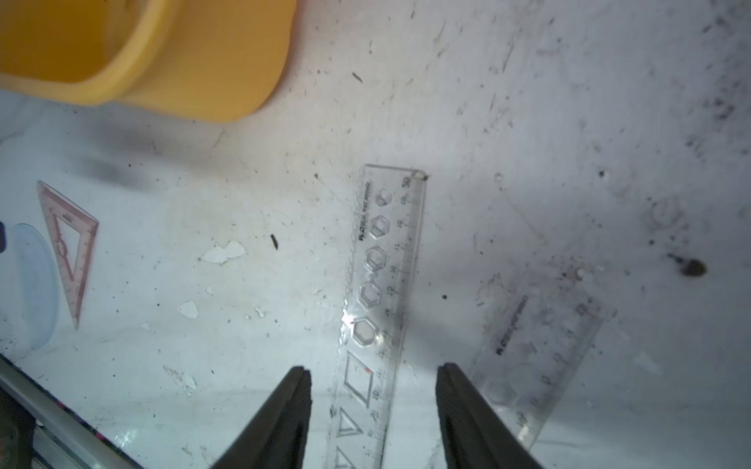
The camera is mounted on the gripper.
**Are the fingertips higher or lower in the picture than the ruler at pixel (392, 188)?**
The fingertips are lower in the picture.

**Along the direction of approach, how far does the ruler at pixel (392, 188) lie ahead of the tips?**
About 5.7 cm along the axis.

